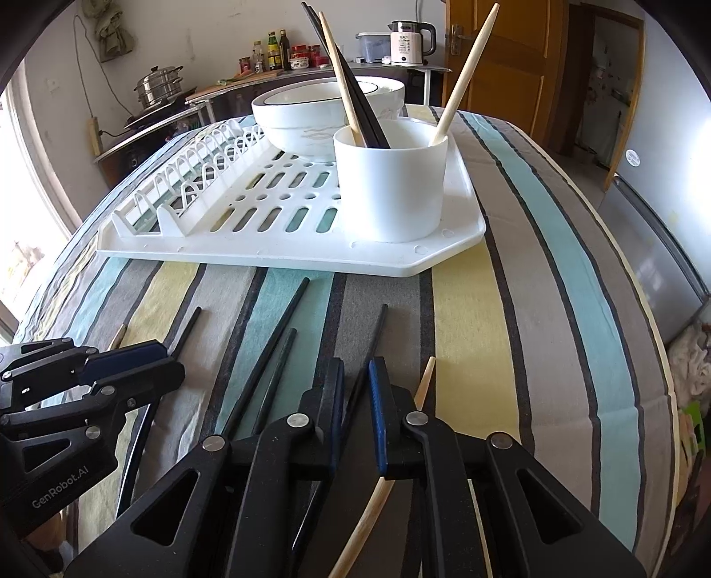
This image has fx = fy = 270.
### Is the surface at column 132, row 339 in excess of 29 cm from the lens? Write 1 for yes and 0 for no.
0

